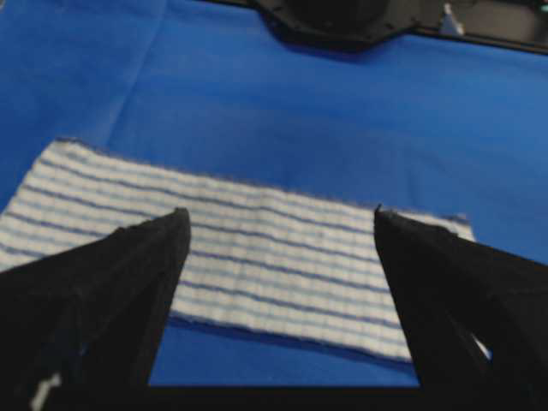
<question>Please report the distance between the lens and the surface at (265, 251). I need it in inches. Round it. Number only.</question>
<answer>16</answer>
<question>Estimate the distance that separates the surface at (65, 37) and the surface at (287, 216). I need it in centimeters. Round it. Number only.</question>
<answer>34</answer>
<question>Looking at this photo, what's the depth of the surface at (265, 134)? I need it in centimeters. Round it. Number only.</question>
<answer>52</answer>
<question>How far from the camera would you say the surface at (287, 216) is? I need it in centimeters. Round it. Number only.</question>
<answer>45</answer>
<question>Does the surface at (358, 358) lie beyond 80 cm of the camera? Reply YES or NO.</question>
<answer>NO.</answer>
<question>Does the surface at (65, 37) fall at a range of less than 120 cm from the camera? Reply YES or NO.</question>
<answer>YES.</answer>
